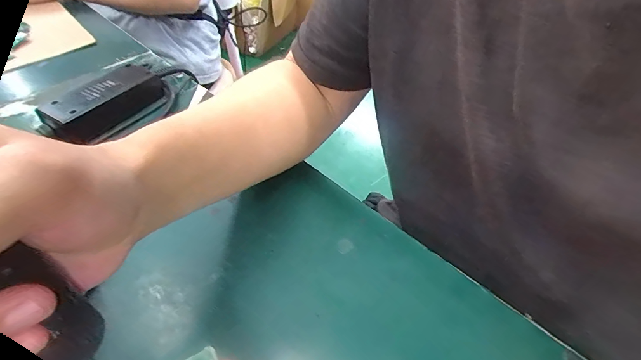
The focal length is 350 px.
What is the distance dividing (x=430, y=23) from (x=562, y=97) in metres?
0.10

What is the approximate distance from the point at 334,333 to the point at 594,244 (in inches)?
6.38

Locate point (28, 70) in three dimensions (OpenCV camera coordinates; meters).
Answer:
(-0.405, -0.153, 0.491)

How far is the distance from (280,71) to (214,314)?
0.21 meters

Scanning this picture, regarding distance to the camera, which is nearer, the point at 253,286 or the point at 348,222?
the point at 253,286

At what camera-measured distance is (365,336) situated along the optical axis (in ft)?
0.75

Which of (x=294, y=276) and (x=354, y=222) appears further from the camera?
(x=354, y=222)

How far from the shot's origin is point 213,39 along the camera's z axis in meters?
0.84

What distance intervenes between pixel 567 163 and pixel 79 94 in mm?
435

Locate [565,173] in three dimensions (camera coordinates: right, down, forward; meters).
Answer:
(0.136, -0.003, 0.197)

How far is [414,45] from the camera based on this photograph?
0.25 meters

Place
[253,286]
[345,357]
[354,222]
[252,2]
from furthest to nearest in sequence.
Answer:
[252,2] > [354,222] > [253,286] > [345,357]

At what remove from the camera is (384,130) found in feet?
1.08

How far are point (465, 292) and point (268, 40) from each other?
198.1 cm

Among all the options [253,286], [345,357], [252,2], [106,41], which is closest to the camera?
[345,357]

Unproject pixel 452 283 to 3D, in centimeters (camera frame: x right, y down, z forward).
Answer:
(9.1, 7.1, 24.3)

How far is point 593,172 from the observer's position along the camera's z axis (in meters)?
0.18

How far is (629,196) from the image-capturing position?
0.573ft

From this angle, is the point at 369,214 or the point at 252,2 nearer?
the point at 369,214

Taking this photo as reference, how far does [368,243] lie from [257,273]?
0.09 m

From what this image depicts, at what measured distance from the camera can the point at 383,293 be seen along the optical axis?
244 mm

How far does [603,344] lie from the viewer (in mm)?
218

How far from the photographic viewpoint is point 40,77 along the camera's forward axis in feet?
1.68
